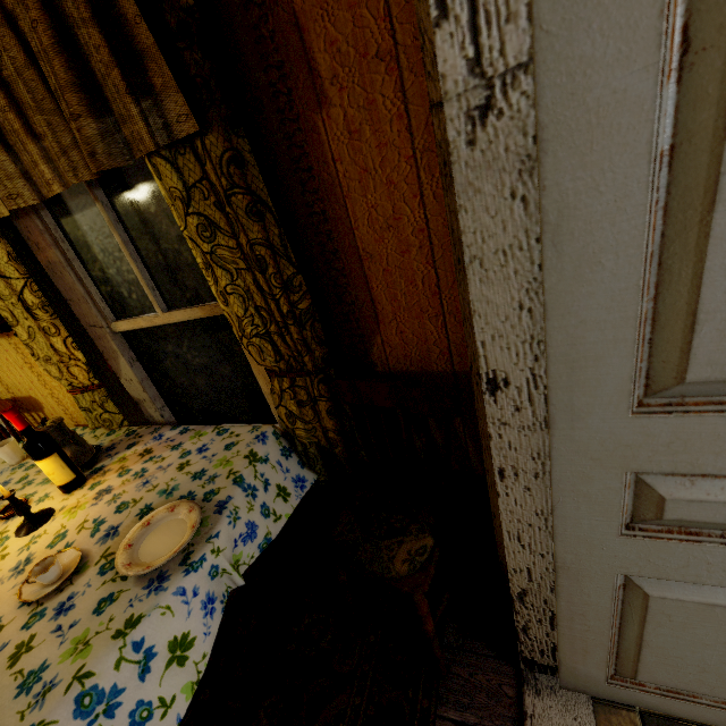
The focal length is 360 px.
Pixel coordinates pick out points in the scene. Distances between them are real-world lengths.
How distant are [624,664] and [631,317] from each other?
122 cm

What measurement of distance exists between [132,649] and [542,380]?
4.34 ft

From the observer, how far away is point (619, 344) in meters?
0.64

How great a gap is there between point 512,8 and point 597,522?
1.00m

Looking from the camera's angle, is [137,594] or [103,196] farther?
[103,196]

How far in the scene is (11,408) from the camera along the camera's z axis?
1.57 meters

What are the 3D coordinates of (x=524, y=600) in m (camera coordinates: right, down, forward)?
(0.52, 0.76, 1.16)

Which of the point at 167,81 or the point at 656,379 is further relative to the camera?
the point at 167,81

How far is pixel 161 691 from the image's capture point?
1057 mm

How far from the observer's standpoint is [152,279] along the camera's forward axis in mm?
1807

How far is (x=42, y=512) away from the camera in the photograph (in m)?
1.63

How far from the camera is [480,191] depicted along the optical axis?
0.61 meters

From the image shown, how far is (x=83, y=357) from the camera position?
6.58 feet

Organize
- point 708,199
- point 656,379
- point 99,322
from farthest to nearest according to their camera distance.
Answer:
point 99,322, point 656,379, point 708,199

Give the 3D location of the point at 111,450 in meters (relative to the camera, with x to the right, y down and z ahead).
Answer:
(-1.38, 0.48, 1.99)

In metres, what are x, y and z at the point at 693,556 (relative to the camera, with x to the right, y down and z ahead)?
(0.76, 0.44, 0.83)

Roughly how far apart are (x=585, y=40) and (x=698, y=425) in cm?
66

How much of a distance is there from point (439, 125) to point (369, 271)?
70 centimetres

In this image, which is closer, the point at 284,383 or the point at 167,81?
the point at 167,81

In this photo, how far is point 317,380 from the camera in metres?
1.55

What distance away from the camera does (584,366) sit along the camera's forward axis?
677 mm

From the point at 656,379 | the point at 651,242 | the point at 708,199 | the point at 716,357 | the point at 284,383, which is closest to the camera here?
the point at 708,199

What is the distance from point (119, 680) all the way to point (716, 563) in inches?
60.7
